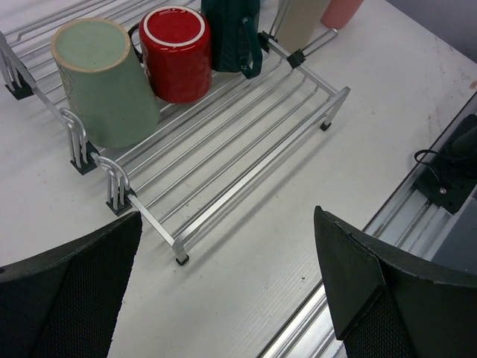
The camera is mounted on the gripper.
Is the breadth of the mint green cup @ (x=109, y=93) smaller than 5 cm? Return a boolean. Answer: false
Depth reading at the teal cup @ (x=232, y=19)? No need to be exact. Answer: roughly 35 cm
